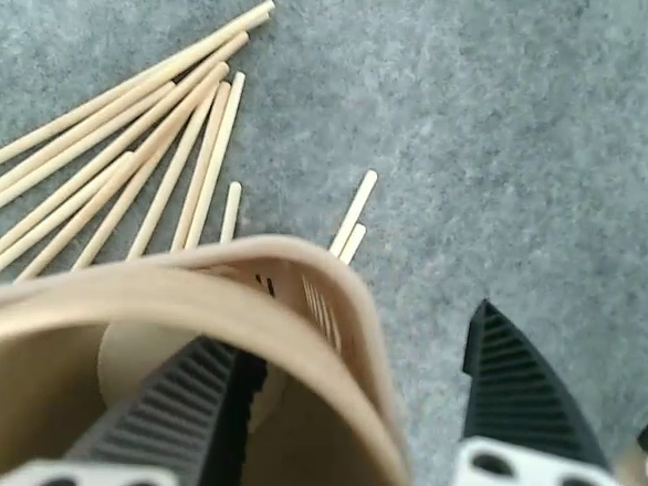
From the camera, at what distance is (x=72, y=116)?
0.132 m

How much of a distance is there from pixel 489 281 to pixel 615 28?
0.075 meters

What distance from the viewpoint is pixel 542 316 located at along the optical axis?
0.158 meters

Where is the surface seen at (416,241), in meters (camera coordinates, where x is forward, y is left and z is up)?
(0.149, -0.027, 0.001)

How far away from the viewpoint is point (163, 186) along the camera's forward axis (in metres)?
0.139

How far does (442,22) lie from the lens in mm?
127

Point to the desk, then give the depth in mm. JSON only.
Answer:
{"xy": [493, 102], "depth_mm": 135}

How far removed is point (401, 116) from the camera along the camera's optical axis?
0.135 metres

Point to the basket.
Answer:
(185, 284)

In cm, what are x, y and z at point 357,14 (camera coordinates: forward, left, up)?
(12.6, -0.8, 5.8)

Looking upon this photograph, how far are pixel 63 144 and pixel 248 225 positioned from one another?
0.055m

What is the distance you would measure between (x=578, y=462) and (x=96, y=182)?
5.05 inches

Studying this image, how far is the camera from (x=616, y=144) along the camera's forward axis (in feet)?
0.458

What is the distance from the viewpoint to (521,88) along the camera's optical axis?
0.134 m

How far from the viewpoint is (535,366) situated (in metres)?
0.102

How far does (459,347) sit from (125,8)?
0.446 ft
